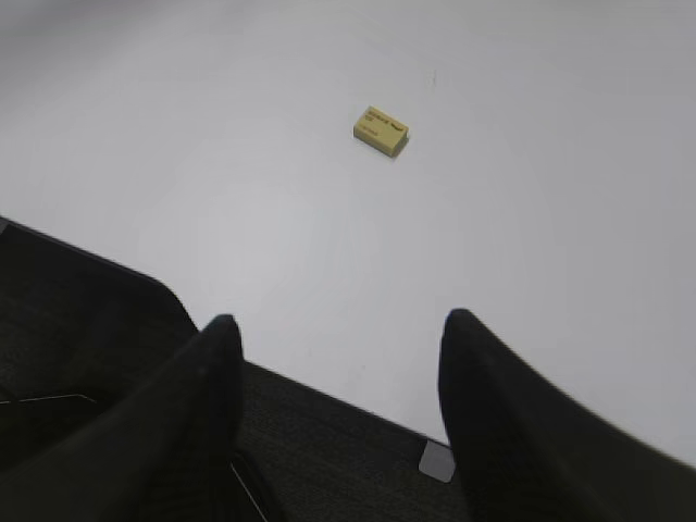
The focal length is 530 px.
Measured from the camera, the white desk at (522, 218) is 0.35 m away.
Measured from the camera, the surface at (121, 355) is 0.99 m away.
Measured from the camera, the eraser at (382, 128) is 0.36 m away.
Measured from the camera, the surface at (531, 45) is 0.40 m away.
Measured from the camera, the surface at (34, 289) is 1.03 m away.
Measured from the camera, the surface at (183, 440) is 0.08 m away.
